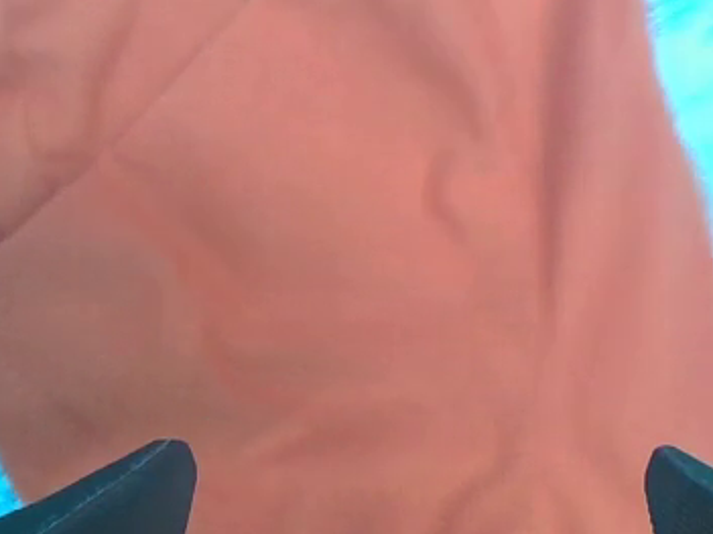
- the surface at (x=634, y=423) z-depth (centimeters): 25
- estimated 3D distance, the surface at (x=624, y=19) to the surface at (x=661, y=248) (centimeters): 7
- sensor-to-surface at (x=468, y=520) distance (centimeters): 24
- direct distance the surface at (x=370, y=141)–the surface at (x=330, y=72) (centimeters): 2
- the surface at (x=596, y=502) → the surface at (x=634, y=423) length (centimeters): 3
